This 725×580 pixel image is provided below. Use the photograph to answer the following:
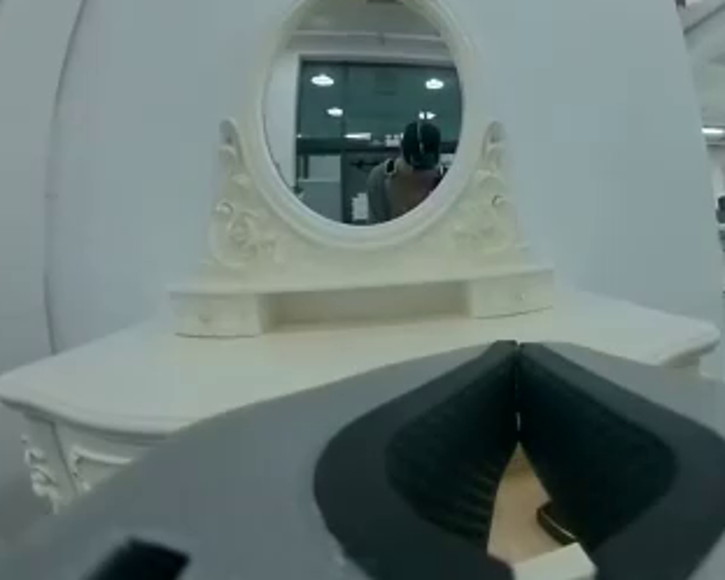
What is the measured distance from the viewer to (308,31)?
713 millimetres

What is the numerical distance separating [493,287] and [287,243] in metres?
0.413

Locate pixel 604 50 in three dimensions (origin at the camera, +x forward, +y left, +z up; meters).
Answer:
(0.630, -0.609, 0.631)

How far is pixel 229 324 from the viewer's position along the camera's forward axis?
0.672m

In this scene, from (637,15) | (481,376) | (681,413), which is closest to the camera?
(681,413)

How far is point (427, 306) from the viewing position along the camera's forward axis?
2.281 feet

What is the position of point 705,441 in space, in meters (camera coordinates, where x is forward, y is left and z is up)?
(0.046, -0.057, -0.034)

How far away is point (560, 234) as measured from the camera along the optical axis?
2.342ft

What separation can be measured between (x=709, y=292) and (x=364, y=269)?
0.974 metres

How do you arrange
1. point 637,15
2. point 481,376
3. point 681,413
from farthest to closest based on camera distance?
point 637,15
point 481,376
point 681,413

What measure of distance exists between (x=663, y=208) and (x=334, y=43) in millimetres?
960

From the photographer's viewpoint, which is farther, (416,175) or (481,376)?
(416,175)

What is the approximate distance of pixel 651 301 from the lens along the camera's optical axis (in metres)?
0.722

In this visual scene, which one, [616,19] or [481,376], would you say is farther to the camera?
[616,19]

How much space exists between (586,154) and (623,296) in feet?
1.251

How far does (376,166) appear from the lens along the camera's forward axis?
0.754 meters

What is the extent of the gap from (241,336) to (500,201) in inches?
22.09

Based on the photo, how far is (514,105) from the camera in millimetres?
679

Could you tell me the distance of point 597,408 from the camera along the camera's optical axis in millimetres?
69

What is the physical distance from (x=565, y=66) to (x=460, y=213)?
0.486 meters

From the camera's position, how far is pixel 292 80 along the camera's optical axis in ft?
2.415

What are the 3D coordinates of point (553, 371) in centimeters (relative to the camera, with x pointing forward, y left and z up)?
(8.7, -4.8, -2.4)
